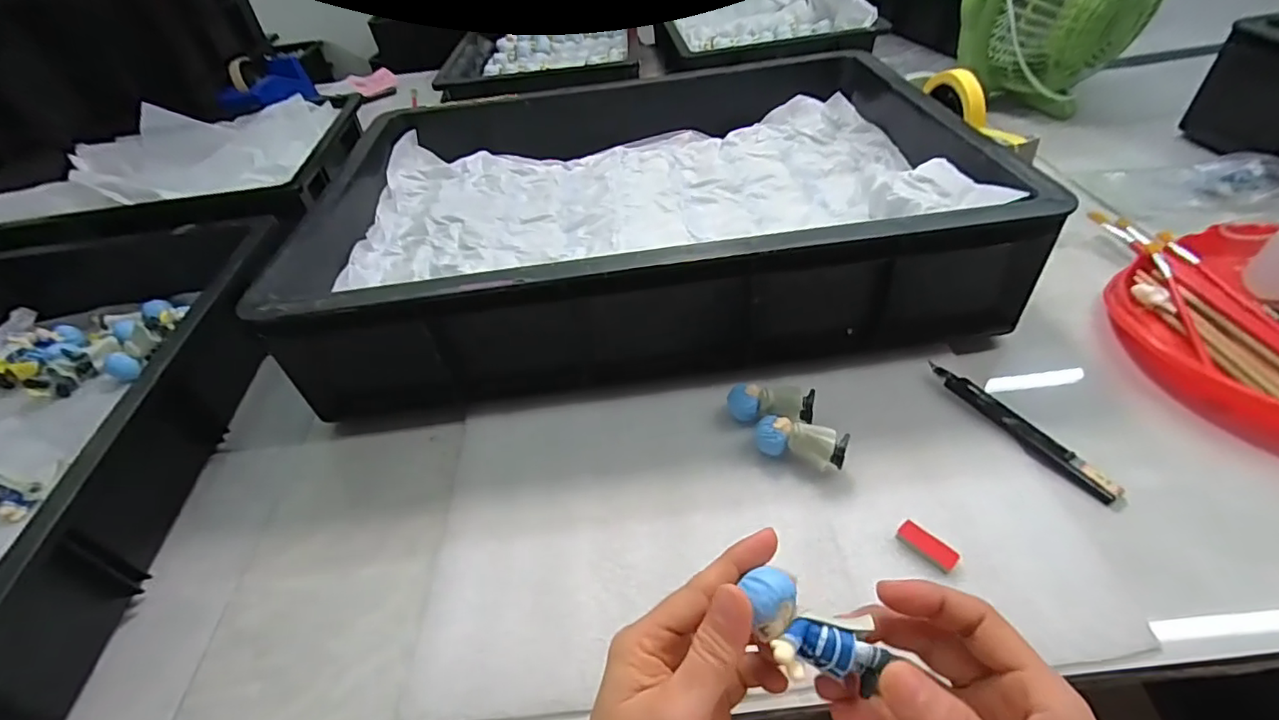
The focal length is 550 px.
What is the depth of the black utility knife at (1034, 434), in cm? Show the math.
Edge pixels: (928, 364), (1121, 499)
Real size across the view ≈ 16.7 cm
Apparent size = √((1121 - 928)² + (499 - 364)²) = 236 px
Depth = focal length × real size / apparent size = 550 × 16.7 / 236 = 38.9 cm
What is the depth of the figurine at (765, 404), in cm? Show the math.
Edge pixels: (726, 403), (814, 403)
Real size across the view ≈ 6.5 cm
Apparent size = 814 - 726 = 88 px
Depth = focal length × real size / apparent size = 550 × 6.5 / 88 = 40.6 cm
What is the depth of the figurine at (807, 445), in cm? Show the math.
Edge pixels: (754, 431), (847, 451)
Real size across the view ≈ 6.6 cm
Apparent size = √((847 - 754)² + (451 - 431)²) = 95 px
Depth = focal length × real size / apparent size = 550 × 6.6 / 95 = 38.2 cm
